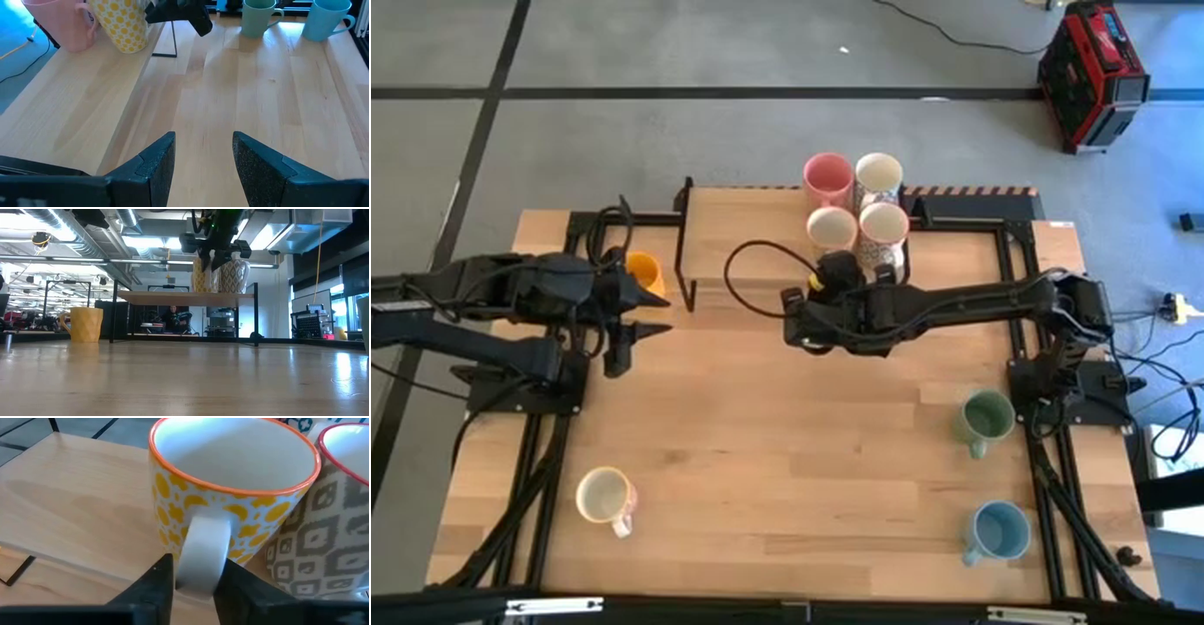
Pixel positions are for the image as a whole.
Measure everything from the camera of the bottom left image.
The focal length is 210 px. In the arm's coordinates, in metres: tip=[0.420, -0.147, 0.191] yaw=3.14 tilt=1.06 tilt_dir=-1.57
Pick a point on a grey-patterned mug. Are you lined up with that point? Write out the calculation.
Grey-patterned mug: pixel (323, 522)
Where the gripper would land if it went straight down: (192, 563)
Gap right in the image ≈ 0.070 m
Gap up in the image ≈ 0.015 m
Image right, in the arm's axes = (cos(yaw), sin(yaw)) = (cos(3.14), sin(3.14)) = (-1.000, 0.002)
Image up, in the arm's axes = (-sin(yaw), cos(yaw)) = (-0.002, -1.000)
Move = gap right * image right + gap up * image up = 0.070 * (-1.000, 0.002) + 0.015 * (-0.002, -1.000) = (-0.070, -0.015) m
Goal = tip + move = (0.420, -0.147) + (-0.070, -0.015) = (0.350, -0.162) m
Distance to move = sqrt((-0.070)^2 + (-0.015)^2) = 0.072 m
Lined up (within 0.02 m)? 0.072 >= 0.02, so no
